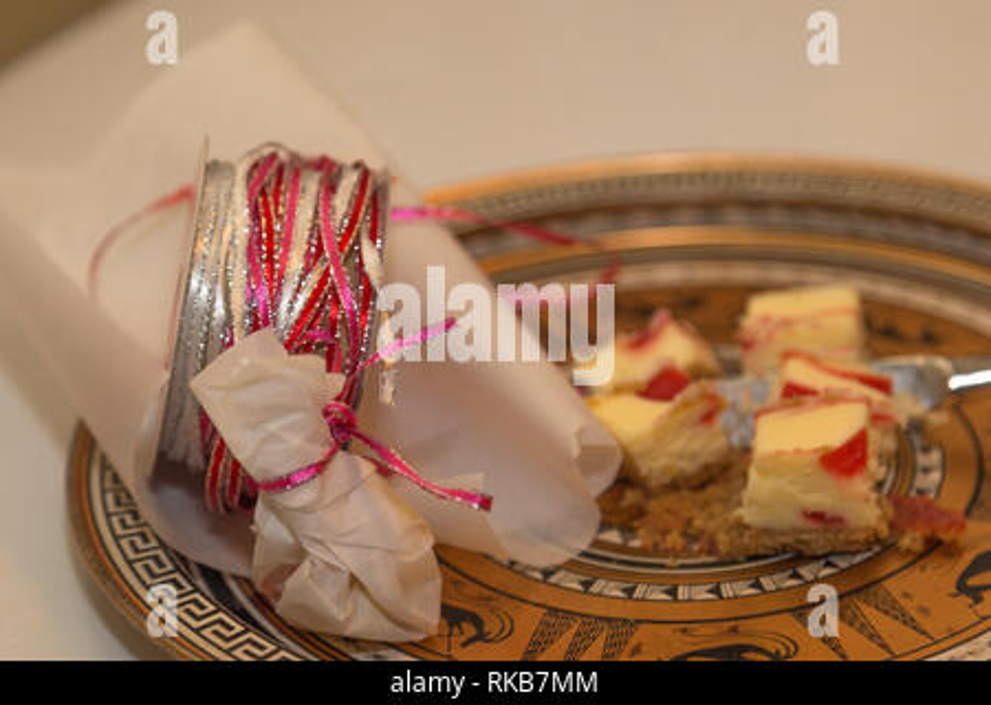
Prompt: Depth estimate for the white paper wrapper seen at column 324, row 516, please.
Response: 15.7 inches

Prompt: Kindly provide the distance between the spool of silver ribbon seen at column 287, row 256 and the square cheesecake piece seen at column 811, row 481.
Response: 4.7 inches

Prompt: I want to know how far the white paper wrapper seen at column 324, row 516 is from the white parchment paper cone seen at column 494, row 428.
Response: 2.3 inches

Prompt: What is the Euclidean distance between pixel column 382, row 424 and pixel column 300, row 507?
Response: 1.8 inches

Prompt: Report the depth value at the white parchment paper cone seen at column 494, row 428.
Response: 17.4 inches

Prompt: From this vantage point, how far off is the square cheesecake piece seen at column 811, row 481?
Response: 16.7 inches

